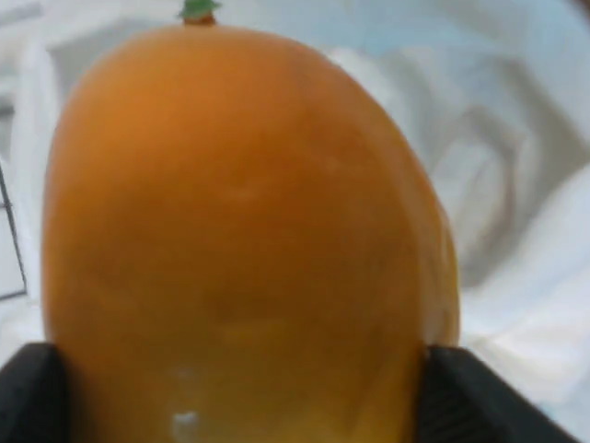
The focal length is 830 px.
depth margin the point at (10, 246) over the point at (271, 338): 0.259 m
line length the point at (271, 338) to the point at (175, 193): 0.021 m
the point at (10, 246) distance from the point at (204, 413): 0.285 m
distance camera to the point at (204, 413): 0.100 m
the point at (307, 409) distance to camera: 0.102 m
